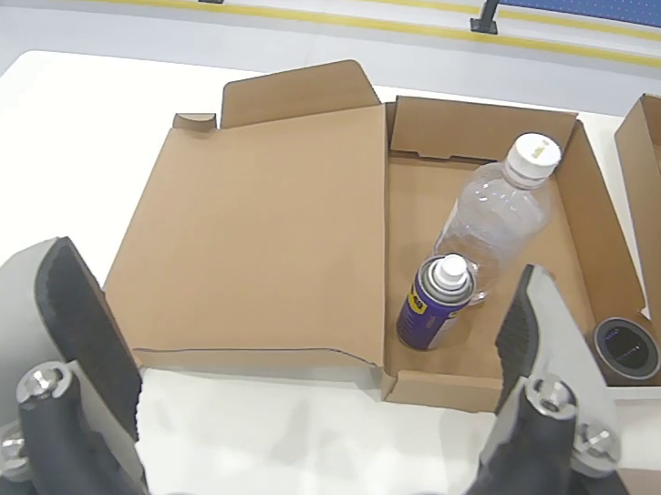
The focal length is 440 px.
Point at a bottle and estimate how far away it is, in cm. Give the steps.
Position in the image: (503, 206)
Endpoints: (465, 184), (530, 237)
Size in pixels = √((530 - 465)² + (237 - 184)²) = 84 px
Real size ≈ 6.1 cm
Depth = focal length · real size / size in pixels = 440 · 6.1 / 84 = 32.0 cm
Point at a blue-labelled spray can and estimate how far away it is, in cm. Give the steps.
Position in the image: (442, 286)
Endpoints: (412, 284), (455, 316)
Size in pixels = √((455 - 412)² + (316 - 284)²) = 54 px
Real size ≈ 4.0 cm
Depth = focal length · real size / size in pixels = 440 · 4.0 / 54 = 32.6 cm
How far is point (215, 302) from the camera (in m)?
0.393
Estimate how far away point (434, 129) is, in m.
0.502
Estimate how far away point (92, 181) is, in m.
0.512
